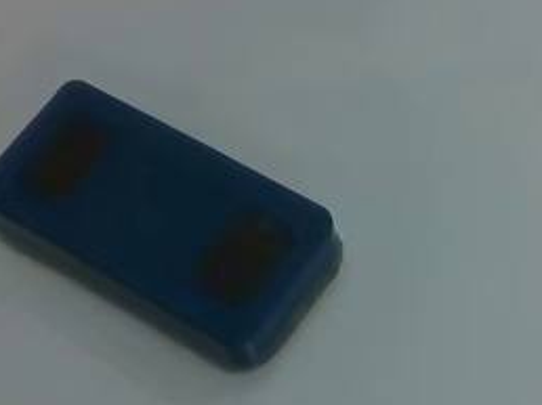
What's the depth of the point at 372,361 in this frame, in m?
0.388 metres
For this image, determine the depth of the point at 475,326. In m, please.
0.389 metres
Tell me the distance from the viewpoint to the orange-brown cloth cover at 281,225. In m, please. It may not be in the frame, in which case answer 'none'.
none
